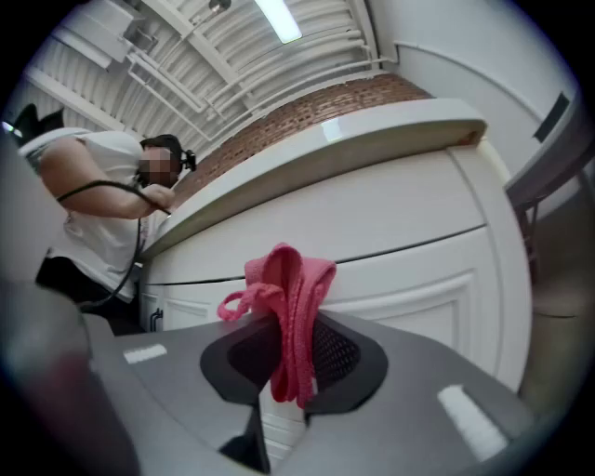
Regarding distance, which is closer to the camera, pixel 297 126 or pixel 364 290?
pixel 364 290

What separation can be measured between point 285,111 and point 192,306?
1.869 m

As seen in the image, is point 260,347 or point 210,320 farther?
point 210,320

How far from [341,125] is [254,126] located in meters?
1.893

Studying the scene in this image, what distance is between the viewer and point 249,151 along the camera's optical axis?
1.215 meters

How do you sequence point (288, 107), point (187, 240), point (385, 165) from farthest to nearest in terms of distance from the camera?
1. point (288, 107)
2. point (187, 240)
3. point (385, 165)

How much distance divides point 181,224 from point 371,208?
0.931ft

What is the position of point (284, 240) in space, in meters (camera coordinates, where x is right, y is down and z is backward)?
(-0.014, 0.003, -0.145)

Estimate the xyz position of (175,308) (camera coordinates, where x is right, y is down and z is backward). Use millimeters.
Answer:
(-263, 151, -222)

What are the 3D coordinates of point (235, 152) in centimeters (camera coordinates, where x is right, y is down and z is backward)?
(-69.9, -93.4, -134.3)

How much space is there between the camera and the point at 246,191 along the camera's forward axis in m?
0.156

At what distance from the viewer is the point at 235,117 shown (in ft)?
5.144

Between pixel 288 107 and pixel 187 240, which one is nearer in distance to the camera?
pixel 187 240

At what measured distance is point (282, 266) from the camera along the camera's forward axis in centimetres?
9.9

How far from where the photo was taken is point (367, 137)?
0.102 metres

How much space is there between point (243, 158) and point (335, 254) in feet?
4.806

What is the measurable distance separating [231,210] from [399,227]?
0.199 metres

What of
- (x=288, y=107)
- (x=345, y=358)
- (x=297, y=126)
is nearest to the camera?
(x=345, y=358)

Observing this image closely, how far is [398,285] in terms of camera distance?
0.089 meters

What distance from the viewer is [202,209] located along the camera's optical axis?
0.578ft

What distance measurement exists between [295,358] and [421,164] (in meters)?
0.210

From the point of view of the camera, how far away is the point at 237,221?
0.188 metres

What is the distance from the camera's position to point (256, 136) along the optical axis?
1.282 m
